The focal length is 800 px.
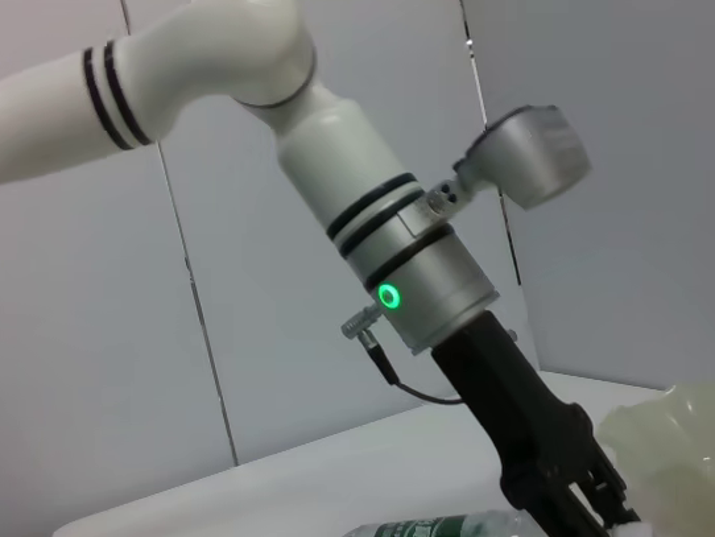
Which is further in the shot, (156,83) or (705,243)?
(705,243)

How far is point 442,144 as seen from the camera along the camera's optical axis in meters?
0.987

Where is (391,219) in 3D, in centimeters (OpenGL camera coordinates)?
(1.8, 2.6, -42.7)

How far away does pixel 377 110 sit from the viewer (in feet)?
3.153

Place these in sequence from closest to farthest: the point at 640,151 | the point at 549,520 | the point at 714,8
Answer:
the point at 549,520, the point at 714,8, the point at 640,151

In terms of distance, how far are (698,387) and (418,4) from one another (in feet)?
1.885

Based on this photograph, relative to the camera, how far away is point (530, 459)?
40.9 cm

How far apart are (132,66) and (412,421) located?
59.4cm

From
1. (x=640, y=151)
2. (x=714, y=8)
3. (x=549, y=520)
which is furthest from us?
(x=640, y=151)

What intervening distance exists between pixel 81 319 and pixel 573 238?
0.548m

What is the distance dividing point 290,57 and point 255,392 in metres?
0.559

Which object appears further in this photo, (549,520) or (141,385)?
(141,385)

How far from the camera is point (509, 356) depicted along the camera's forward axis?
420 millimetres

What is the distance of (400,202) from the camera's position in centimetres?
42.9

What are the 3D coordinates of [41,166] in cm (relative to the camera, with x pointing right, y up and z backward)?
(-18.8, 6.0, -48.4)

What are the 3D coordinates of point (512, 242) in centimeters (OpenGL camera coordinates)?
(19.7, 3.4, -101.4)

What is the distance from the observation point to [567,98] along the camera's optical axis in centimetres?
84.8

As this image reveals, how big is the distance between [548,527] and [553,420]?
0.176 feet

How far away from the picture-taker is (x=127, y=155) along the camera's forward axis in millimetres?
882

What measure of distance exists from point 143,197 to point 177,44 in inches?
18.54

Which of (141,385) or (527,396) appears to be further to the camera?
(141,385)

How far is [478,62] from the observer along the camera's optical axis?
991 millimetres

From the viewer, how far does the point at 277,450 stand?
93.5cm
